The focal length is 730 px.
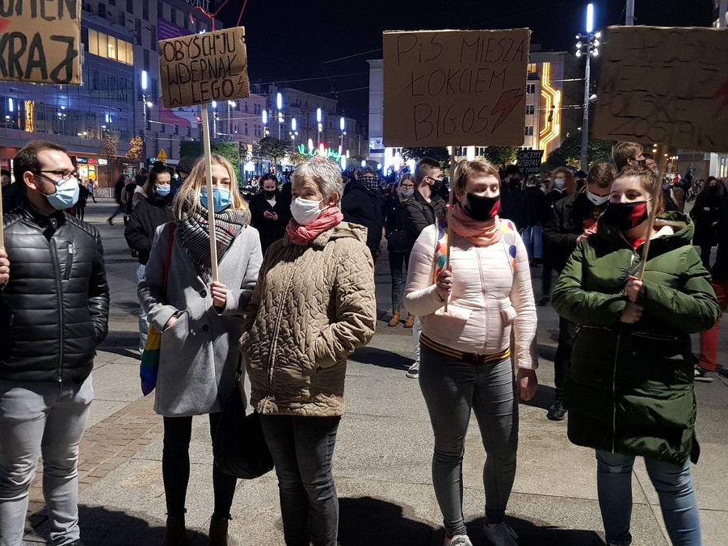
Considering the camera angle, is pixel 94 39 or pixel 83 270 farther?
pixel 94 39

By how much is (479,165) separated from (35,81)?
2225 mm

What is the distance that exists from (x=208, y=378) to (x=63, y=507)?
0.94m

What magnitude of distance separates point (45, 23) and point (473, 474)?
3657 mm

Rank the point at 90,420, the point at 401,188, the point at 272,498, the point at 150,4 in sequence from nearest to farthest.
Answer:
the point at 272,498 → the point at 90,420 → the point at 401,188 → the point at 150,4

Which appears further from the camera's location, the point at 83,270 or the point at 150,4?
the point at 150,4

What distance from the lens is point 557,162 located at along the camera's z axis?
53.2m

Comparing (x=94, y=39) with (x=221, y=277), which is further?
(x=94, y=39)

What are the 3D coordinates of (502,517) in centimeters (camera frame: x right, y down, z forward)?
(74, 130, 390)

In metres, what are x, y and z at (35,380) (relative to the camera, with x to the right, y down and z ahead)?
(-1.51, 0.50, 3.32)

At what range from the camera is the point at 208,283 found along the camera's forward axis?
3766 millimetres

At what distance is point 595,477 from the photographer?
15.6 ft

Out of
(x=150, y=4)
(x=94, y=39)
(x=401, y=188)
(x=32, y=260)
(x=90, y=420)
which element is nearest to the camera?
(x=32, y=260)

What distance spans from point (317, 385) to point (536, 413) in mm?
3417

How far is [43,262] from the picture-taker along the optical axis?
338 cm

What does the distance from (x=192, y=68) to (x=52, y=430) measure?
196cm

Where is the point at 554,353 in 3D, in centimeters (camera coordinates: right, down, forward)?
(219, 92, 840)

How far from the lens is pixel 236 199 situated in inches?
154

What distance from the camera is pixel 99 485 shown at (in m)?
4.55

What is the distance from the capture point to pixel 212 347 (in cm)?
368

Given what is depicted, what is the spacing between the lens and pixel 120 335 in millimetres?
8988

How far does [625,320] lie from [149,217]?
5.27m

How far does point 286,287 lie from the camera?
3297 millimetres
